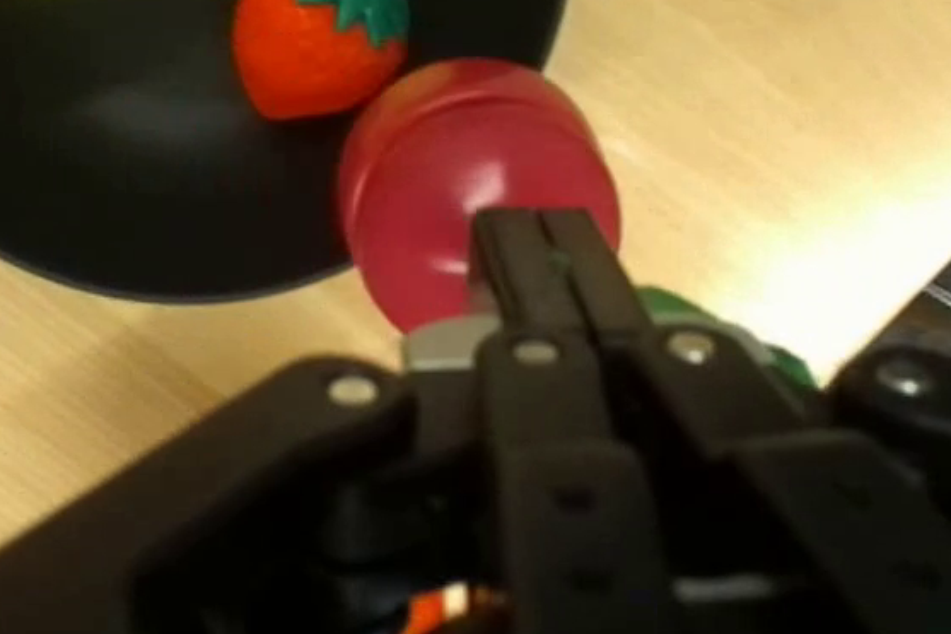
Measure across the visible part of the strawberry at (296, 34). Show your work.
Physical span ≈ 4.4 cm
Opposite edges: (232, 44), (411, 17)
Span in pixels = √((411 − 232)² + (44 − 17)²) = 181 px
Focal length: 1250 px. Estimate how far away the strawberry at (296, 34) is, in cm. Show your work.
Distance = focal length × physical span ÷ span in pixels = 1250 × 4.4 ÷ 181 = 30.4 cm
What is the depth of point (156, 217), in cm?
32.0
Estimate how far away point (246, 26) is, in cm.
30.6
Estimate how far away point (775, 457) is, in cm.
9.9
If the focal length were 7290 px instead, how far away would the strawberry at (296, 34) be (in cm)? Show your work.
Distance = focal length × physical span ÷ span in pixels = 7290 × 4.4 ÷ 181 = 177.2 cm
